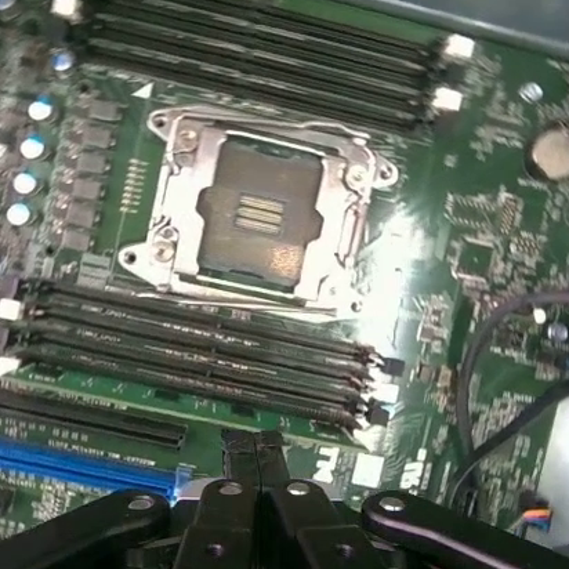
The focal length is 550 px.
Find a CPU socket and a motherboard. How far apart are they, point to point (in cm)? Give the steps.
CPU socket: pixel (261, 206), depth ≈ 22.0 cm
Motherboard: pixel (202, 202), depth ≈ 21.8 cm
Gap in the image plane ≈ 2.4 cm
Depth gap = 22.0 − 21.8 = 0.2 cm
Total distance = √(gap in the image plane² + depth gap²) = √(2.4² + 0.2²) = 2.4 cm
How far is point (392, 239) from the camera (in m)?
0.225
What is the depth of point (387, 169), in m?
0.224
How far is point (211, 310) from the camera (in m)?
0.223
